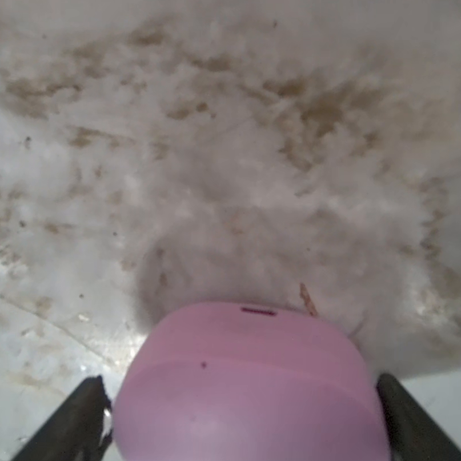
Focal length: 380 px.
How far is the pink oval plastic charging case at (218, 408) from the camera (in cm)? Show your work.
Actual size ≈ 5.5 cm
Edge pixels: (118, 394), (385, 432)
Size in pixels = sqrt((385 - 118)^2 + (432 - 394)^2) = 270 px
Depth = focal length * actual size / size in pixels = 380 * 5.5 / 270 = 7.7 cm
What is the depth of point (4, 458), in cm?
12.8
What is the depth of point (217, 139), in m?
0.088
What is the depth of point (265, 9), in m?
0.079
